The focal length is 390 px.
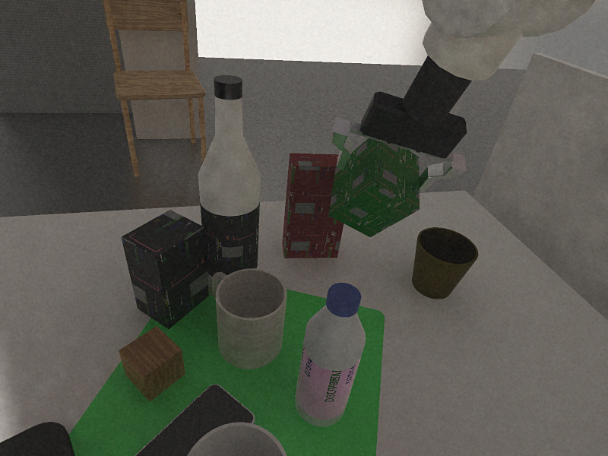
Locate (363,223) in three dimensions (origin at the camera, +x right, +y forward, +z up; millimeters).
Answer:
(76, 493, 5)

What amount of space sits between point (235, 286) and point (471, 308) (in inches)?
14.36

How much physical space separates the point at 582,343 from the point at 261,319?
0.476 metres

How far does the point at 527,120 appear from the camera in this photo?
2.536ft

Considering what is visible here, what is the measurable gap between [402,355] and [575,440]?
8.17 inches

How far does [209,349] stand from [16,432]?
0.205m

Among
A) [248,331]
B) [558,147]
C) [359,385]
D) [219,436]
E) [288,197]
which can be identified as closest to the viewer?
[219,436]

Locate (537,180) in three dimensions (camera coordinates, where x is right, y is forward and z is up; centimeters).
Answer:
(45.8, 76.0, 9.3)

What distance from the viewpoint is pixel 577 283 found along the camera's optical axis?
69.6 centimetres

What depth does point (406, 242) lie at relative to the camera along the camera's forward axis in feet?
2.357

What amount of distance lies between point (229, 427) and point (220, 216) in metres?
0.237

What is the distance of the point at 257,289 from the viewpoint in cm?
50.5

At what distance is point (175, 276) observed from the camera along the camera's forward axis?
478 mm

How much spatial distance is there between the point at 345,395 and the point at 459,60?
1.085 feet

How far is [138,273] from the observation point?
18.87 inches

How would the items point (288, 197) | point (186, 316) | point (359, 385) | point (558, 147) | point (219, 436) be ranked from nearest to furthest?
point (219, 436) < point (359, 385) < point (186, 316) < point (288, 197) < point (558, 147)

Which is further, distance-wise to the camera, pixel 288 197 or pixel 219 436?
pixel 288 197

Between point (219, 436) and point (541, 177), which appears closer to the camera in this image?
point (219, 436)

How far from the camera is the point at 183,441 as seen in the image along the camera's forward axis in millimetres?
393

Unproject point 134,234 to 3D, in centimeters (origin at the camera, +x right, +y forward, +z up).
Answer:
(-20.2, 46.3, -0.8)

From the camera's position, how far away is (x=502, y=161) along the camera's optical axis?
0.842 meters

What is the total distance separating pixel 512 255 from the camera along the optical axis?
2.351 ft

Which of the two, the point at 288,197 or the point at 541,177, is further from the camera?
the point at 541,177
